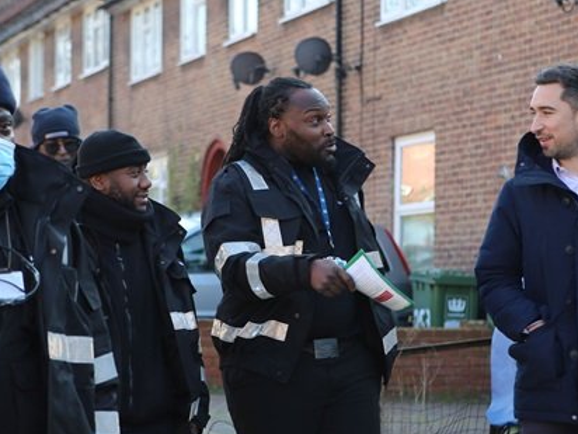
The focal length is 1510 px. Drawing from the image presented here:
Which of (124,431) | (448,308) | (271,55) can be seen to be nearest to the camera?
(124,431)

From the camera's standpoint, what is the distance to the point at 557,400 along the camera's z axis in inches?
200

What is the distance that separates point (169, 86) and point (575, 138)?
73.8 feet

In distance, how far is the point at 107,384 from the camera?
12.9 ft

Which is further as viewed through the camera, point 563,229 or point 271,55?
point 271,55

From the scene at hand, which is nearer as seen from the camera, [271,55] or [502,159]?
[502,159]

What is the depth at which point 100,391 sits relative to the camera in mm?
3894

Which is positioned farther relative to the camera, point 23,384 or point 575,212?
point 575,212

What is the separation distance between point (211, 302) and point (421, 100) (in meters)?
4.61

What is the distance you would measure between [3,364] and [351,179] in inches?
84.9

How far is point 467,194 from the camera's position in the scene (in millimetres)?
17458

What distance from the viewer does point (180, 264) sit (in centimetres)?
517

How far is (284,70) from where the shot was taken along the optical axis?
2248cm

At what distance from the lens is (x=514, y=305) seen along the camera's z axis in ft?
17.1

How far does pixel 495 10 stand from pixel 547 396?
12443 mm

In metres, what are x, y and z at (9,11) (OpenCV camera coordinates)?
(-7.98, -5.84, 43.00)

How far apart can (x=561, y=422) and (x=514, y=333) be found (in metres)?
0.35

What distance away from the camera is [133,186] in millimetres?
5232

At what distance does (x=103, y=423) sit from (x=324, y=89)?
17436mm

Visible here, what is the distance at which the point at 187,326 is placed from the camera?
16.5ft

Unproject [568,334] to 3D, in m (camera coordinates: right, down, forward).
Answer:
(0.94, 0.40, 5.11)

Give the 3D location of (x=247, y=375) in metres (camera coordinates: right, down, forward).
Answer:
(-0.14, 0.55, 5.21)

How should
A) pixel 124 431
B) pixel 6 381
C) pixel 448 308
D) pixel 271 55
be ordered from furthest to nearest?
pixel 271 55 → pixel 448 308 → pixel 124 431 → pixel 6 381
